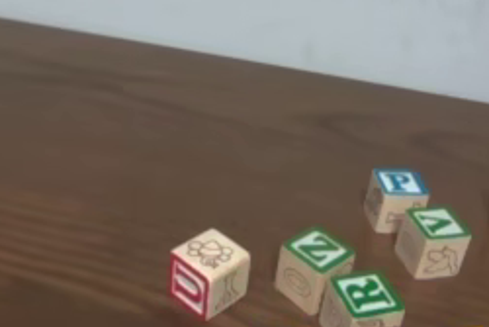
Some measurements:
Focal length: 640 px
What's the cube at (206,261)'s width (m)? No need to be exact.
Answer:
Around 0.04 m
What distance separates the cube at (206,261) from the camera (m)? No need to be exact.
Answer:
Around 0.32 m
